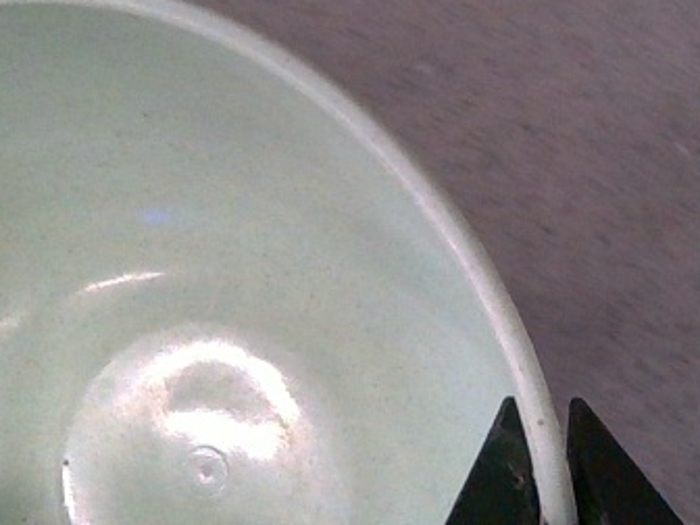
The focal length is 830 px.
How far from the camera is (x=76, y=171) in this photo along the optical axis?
134 mm

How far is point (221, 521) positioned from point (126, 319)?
0.125ft

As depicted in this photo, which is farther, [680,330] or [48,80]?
[680,330]

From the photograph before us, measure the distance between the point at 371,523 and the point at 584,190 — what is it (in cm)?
19.6

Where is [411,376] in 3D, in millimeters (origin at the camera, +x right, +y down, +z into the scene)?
(10, 17, 127)

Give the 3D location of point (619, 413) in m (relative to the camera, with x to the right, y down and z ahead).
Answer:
(0.089, 0.050, 0.266)

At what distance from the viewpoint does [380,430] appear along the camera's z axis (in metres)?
0.134

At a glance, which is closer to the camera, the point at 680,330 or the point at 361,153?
the point at 361,153

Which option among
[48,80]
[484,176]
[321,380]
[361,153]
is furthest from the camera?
[484,176]

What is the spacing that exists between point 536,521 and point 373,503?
0.062 m

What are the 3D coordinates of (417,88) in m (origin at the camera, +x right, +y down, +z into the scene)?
(0.027, -0.068, 0.322)

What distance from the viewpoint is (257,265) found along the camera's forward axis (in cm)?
13.7

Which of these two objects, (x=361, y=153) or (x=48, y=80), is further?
(x=48, y=80)

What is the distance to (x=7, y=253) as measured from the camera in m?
0.145

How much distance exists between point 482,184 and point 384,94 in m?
0.054

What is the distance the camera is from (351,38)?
33.4cm

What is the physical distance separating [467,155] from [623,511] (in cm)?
24.3

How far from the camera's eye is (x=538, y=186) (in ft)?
0.990

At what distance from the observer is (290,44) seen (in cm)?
33.6

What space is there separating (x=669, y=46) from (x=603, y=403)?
0.493 feet

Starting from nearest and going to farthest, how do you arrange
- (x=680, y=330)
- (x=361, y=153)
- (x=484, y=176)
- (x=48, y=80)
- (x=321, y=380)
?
(x=361, y=153)
(x=48, y=80)
(x=321, y=380)
(x=680, y=330)
(x=484, y=176)

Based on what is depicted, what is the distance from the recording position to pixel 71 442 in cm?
15.3

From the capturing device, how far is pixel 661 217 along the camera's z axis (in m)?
0.292
